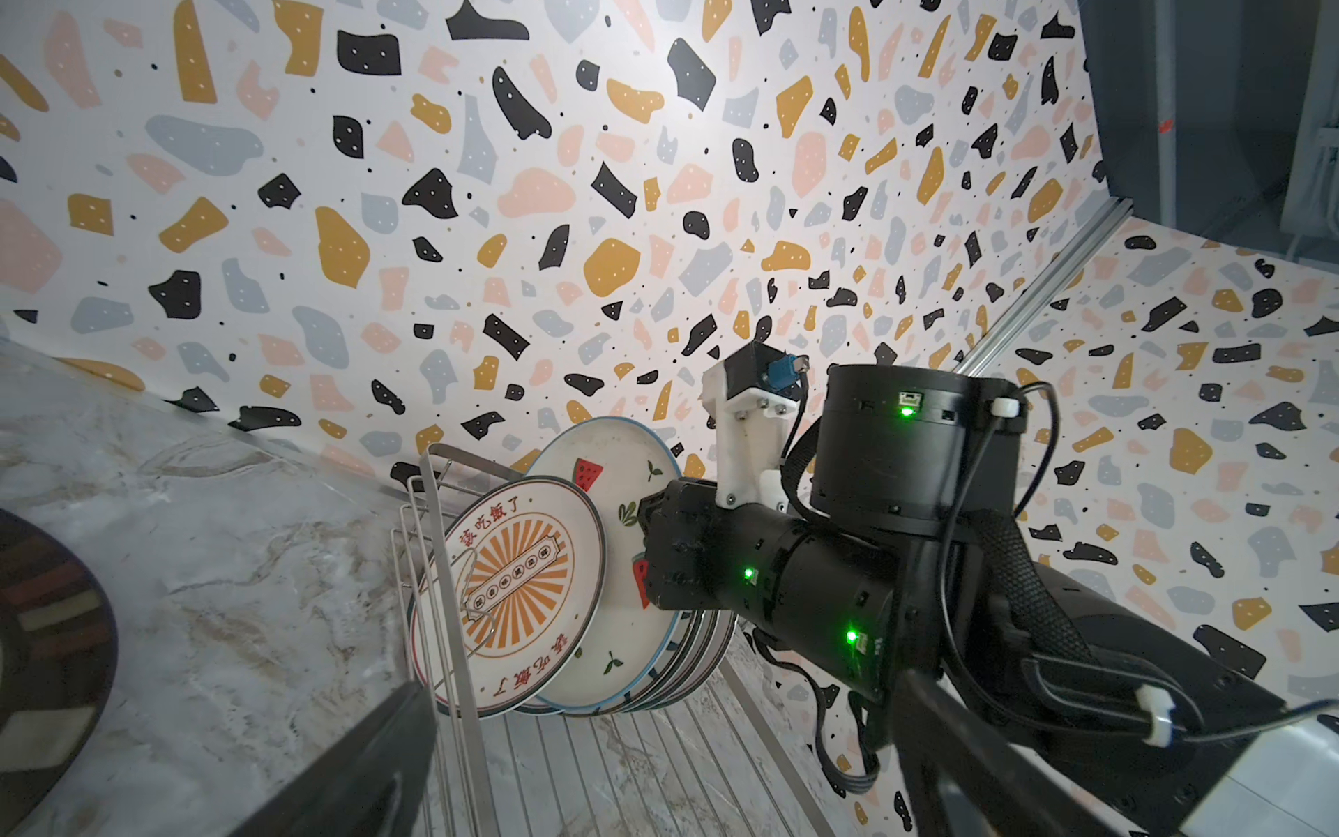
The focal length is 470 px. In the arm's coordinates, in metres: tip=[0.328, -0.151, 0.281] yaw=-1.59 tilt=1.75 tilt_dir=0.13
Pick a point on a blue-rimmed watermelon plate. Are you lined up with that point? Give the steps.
Blue-rimmed watermelon plate: pixel (616, 646)
Spot straight below the gripper: below the picture
Gap right in the picture ≈ 0.065 m
Gap up in the picture ≈ 0.217 m
Picture right, in the arm's axes = (cos(yaw), sin(yaw)) = (cos(-1.59), sin(-1.59)) = (-0.019, -1.000)
Picture up, in the arm's axes = (-sin(yaw), cos(yaw)) = (1.000, -0.019)
Move = gap right × picture right + gap up × picture up = 0.065 × (-0.019, -1.000) + 0.217 × (1.000, -0.019) = (0.216, -0.069) m
Target = tip + move = (0.328, -0.151) + (0.216, -0.069) = (0.544, -0.220) m
Length of the move = √(0.216² + (-0.069)²) = 0.227 m
Lined up (within 0.02 m)? 0.227 ≥ 0.02, so no
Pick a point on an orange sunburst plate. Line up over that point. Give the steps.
Orange sunburst plate: pixel (515, 579)
Spot straight below the gripper: below the picture
Gap right in the picture ≈ -0.015 m
Gap up in the picture ≈ 0.273 m
Picture right, in the arm's axes = (cos(yaw), sin(yaw)) = (cos(-1.59), sin(-1.59)) = (-0.019, -1.000)
Picture up, in the arm's axes = (-sin(yaw), cos(yaw)) = (1.000, -0.019)
Move = gap right × picture right + gap up × picture up = -0.015 × (-0.019, -1.000) + 0.273 × (1.000, -0.019) = (0.273, 0.010) m
Target = tip + move = (0.328, -0.151) + (0.273, 0.010) = (0.601, -0.141) m
Length of the move = √(0.273² + 0.010²) = 0.273 m
Already lined up (within 0.02 m)? 0.273 ≥ 0.02, so no
